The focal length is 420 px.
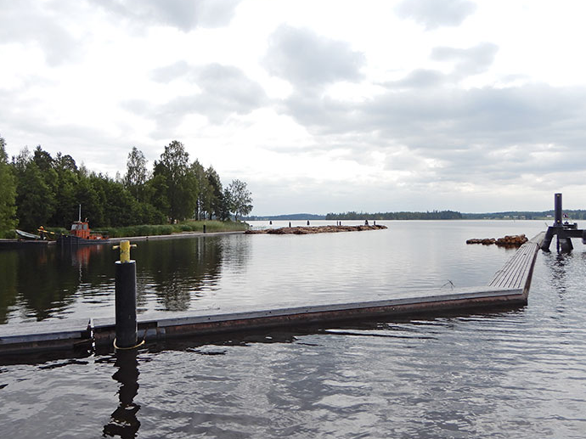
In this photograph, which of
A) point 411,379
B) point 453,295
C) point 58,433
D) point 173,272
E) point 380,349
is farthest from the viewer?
point 173,272

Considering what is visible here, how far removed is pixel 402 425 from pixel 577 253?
142 ft

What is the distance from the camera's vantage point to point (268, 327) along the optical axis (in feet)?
42.0

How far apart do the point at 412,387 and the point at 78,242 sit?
48.1 metres

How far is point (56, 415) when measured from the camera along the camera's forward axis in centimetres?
710

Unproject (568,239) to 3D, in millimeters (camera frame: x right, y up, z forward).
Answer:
(27449, -2036, 42829)

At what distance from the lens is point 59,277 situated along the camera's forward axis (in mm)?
23754

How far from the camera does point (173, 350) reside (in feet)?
35.2

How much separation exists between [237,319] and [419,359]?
17.3ft

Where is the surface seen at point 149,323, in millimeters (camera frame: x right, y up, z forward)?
(-3967, -2876, 11400)

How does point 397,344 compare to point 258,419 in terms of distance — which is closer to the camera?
point 258,419

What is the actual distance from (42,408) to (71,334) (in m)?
3.45

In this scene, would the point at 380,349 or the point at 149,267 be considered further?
the point at 149,267

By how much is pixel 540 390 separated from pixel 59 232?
62914 millimetres

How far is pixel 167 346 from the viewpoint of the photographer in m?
11.0

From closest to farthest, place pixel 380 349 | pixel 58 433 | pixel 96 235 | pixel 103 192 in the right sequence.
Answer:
1. pixel 58 433
2. pixel 380 349
3. pixel 96 235
4. pixel 103 192

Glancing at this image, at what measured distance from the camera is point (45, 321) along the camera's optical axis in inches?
505

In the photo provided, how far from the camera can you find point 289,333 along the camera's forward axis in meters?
12.5

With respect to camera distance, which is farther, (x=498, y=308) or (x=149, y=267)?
(x=149, y=267)

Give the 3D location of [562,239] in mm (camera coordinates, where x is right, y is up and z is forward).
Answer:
(26997, -1962, 43030)

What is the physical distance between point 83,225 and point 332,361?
49014mm

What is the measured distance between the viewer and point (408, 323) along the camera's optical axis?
1376 cm

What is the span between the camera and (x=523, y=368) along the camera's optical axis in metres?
9.55
